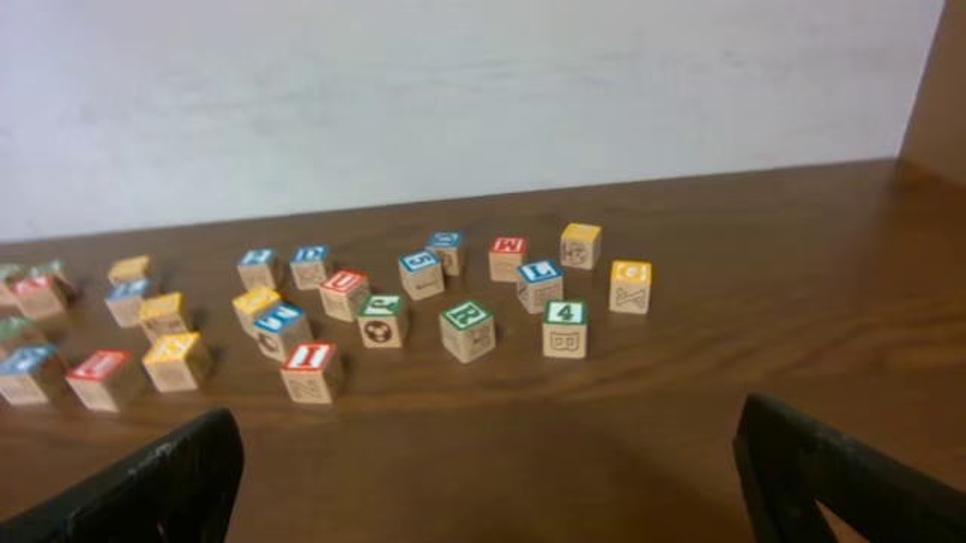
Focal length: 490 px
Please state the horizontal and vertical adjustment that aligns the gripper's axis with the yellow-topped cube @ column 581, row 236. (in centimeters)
The alignment correction needed for the yellow-topped cube @ column 581, row 236 in gripper coordinates is 9.3 cm to the right and 8.8 cm down.

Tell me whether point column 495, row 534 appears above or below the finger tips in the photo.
In the photo, point column 495, row 534 is below the finger tips.

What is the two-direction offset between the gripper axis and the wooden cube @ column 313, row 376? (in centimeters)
To line the gripper up with the wooden cube @ column 313, row 376 in its own frame, it should move 11.0 cm to the left and 12.7 cm down.

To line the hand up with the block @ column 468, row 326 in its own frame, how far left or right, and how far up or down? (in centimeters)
In the gripper's own frame, pointing the fingers straight at the block @ column 468, row 326 calls for a shift of 0.8 cm to the left and 11.0 cm down.

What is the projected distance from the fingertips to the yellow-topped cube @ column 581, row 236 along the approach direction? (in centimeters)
35.1 cm ahead.

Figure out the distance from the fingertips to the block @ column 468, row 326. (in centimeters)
Approximately 25.3 cm.

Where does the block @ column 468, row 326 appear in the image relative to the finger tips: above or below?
The block @ column 468, row 326 appears above the finger tips in the image.

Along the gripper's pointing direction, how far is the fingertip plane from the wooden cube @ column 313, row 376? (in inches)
About 7.6 in along the axis.

